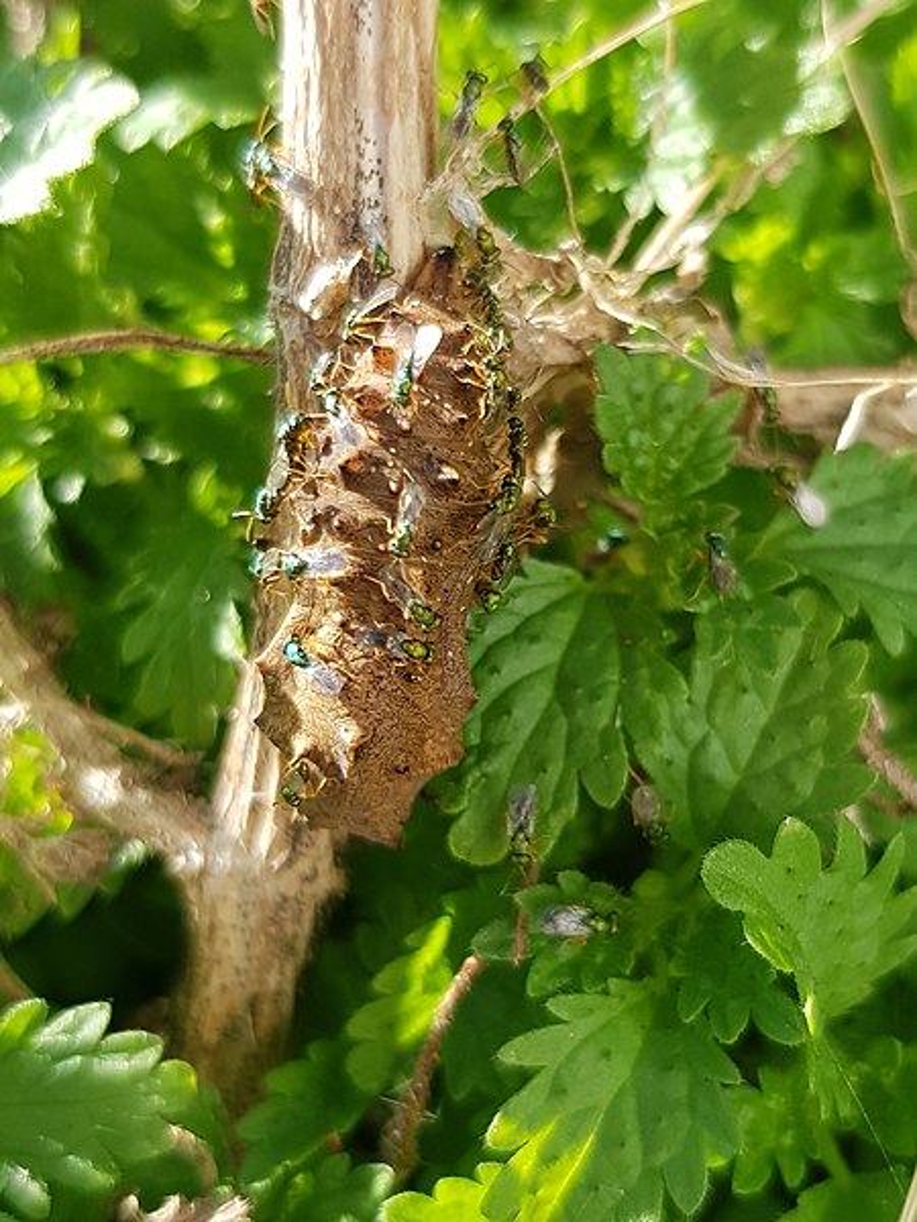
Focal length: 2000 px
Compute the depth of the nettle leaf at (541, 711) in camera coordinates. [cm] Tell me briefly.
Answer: It's 8.6 cm away.
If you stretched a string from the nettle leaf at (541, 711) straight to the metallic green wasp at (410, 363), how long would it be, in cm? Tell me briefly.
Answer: Just about 2.0 cm.
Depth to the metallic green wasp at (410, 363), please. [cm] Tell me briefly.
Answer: Maybe 7.1 cm.
